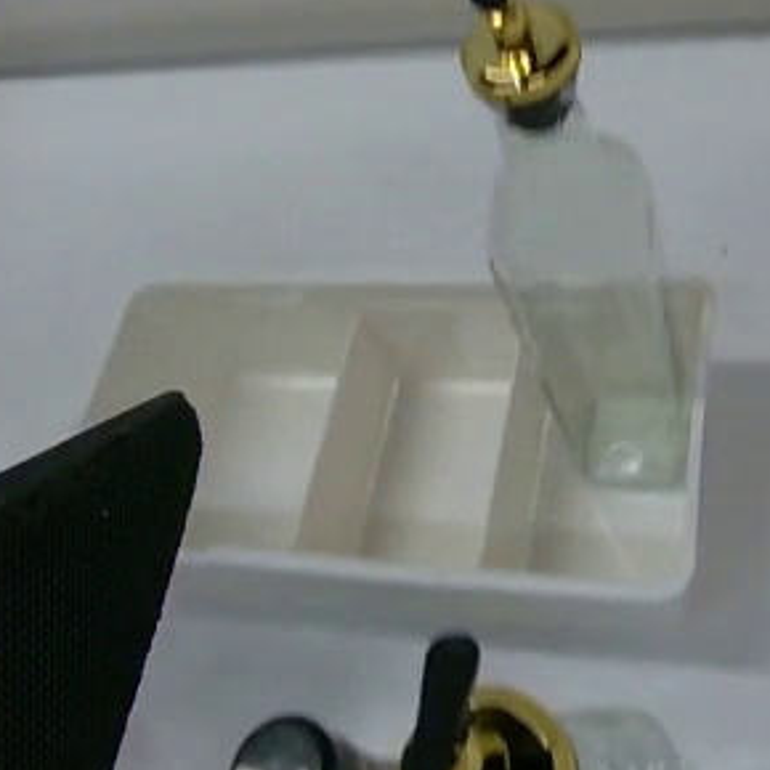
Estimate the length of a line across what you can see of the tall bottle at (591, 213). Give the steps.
Real span ≈ 5.7 cm
Edge pixels: (490, 233), (652, 202)
Span in the image = √((652 − 490)² + (233 − 202)²) = 165 px
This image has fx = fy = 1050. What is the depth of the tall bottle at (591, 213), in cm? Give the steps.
Distance from the camera = focal length × real span / span in the image = 1050 × 5.7 / 165 = 36.3 cm
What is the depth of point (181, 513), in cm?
14.4
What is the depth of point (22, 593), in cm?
9.9
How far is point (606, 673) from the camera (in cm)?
45.4
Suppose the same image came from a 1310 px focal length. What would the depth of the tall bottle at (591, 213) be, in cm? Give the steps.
Distance from the camera = focal length × real span / span in the image = 1310 × 5.7 / 165 = 45.3 cm
